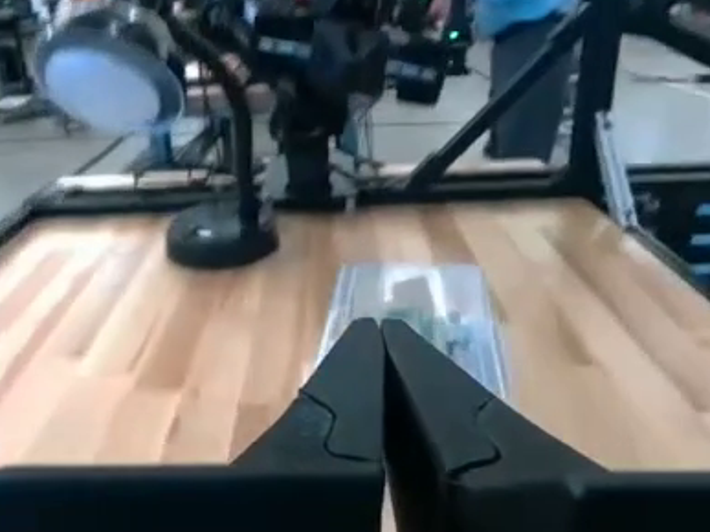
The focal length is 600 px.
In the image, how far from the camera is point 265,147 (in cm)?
80.2

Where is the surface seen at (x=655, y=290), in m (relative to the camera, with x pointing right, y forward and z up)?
(0.279, 0.561, -0.023)

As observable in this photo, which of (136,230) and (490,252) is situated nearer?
(490,252)

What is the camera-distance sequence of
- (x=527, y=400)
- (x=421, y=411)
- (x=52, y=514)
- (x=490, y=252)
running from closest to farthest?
(x=52, y=514) → (x=421, y=411) → (x=527, y=400) → (x=490, y=252)

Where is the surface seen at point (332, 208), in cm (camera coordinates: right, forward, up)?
(-2.9, 77.2, 7.6)

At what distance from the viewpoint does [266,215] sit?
2.249ft

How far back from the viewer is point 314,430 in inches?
2.60

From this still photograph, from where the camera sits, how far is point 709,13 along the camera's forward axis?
79.5 centimetres

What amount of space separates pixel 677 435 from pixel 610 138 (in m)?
0.463

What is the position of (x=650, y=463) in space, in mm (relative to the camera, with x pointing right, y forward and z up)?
(178, 366, -119)

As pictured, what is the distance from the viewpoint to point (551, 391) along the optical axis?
429mm

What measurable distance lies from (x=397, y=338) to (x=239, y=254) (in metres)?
0.542

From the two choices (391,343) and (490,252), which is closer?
(391,343)

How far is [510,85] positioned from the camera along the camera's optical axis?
732mm

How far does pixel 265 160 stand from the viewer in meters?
0.764

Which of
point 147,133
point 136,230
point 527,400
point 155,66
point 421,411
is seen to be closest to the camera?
point 421,411

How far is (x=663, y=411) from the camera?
16.01 inches

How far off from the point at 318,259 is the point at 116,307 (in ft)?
0.689

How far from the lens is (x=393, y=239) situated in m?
0.682

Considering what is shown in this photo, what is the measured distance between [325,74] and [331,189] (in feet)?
0.771

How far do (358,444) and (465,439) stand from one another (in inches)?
0.46

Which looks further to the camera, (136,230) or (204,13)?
(136,230)

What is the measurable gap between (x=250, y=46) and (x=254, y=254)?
211 millimetres
